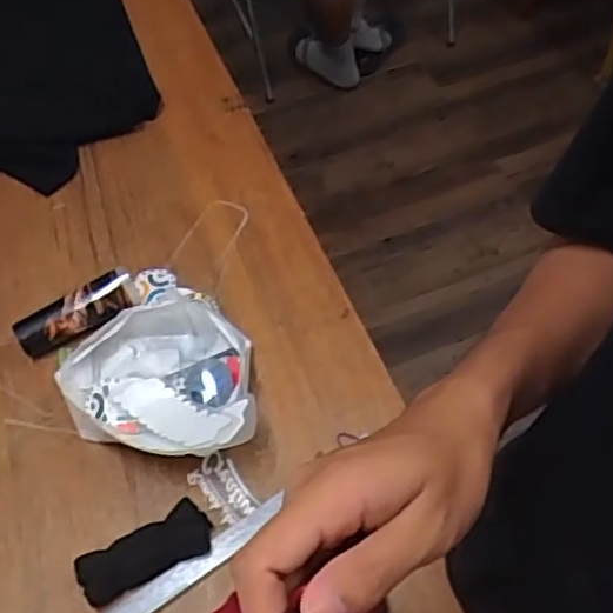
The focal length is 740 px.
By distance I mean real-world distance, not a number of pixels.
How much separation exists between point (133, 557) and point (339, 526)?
52.6 cm

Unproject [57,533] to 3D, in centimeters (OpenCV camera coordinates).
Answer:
(-25.5, 23.1, 77.3)

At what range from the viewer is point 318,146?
2.086 m

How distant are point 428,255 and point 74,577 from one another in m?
1.311

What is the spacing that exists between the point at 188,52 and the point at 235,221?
1.160 feet

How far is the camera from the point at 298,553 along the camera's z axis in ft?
0.874

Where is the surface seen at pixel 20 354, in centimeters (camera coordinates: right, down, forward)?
(-33.2, 5.5, 86.8)

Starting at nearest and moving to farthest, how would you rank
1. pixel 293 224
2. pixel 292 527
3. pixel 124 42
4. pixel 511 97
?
pixel 292 527
pixel 293 224
pixel 124 42
pixel 511 97

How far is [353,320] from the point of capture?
88.8 centimetres

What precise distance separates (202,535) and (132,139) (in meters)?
0.569

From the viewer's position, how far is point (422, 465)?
0.287 m

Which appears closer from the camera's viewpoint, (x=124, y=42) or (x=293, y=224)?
(x=293, y=224)

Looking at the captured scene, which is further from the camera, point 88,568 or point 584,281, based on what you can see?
point 88,568

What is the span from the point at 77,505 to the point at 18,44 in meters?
0.924

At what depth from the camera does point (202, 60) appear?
1139 millimetres

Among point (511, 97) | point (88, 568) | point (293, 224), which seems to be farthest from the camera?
point (511, 97)

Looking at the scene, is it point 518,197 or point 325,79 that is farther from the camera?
point 325,79

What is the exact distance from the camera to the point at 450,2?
235.3 cm

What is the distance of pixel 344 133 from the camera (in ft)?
6.897

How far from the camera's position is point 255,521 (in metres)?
0.763

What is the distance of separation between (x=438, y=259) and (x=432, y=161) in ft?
1.166

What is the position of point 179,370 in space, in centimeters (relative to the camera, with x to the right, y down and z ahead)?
(-14.2, 7.0, 83.5)

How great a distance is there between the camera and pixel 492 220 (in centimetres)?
192.7
